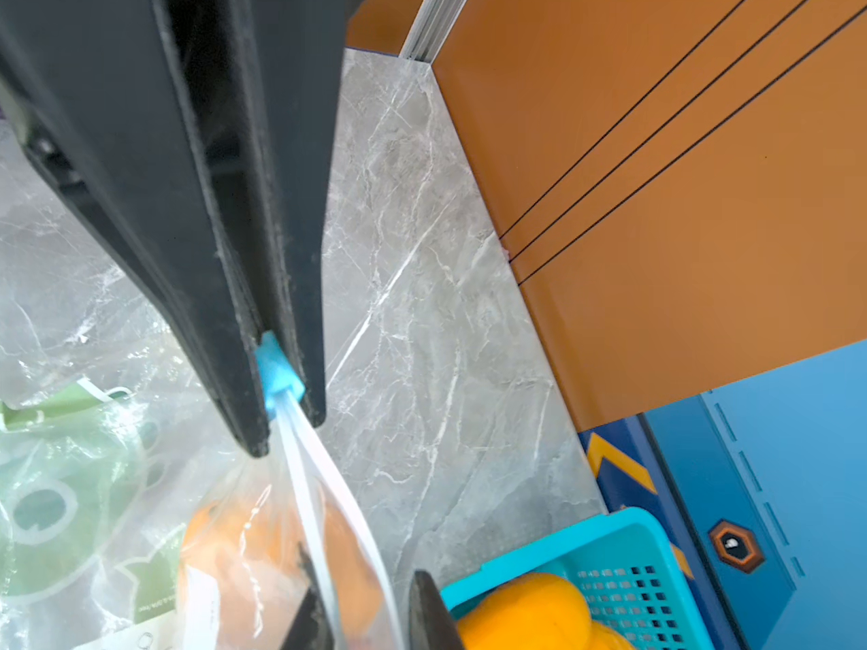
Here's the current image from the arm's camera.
L/R of the yellow mango seen at column 525, row 632 w.r.t. gripper - Right.
wrist frame vert delta from the gripper axis to the yellow mango seen at column 525, row 632 - Down by 28 cm.
